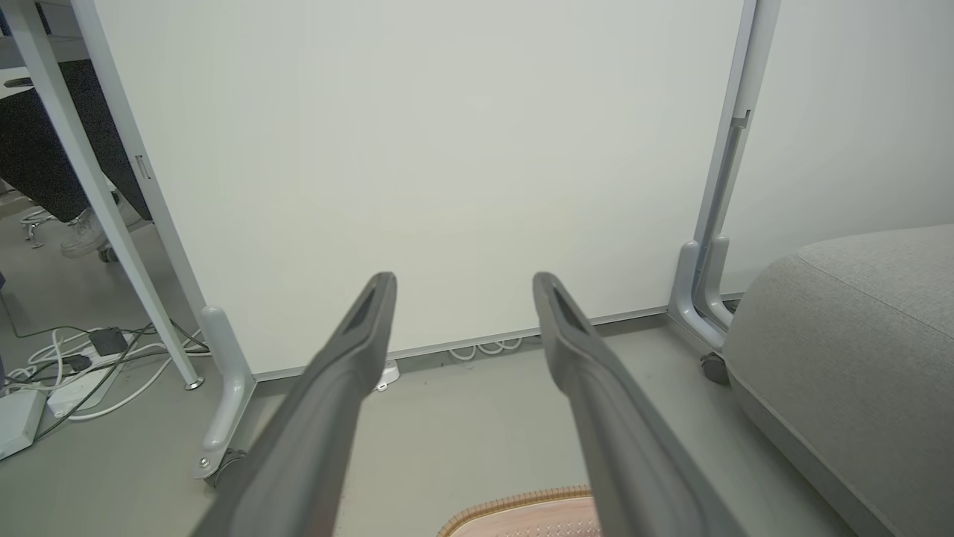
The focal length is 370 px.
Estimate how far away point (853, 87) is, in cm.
68.0
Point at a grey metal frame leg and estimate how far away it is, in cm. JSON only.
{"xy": [217, 329], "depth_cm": 64.4}
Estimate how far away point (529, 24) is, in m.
0.537
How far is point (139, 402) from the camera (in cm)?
76.0
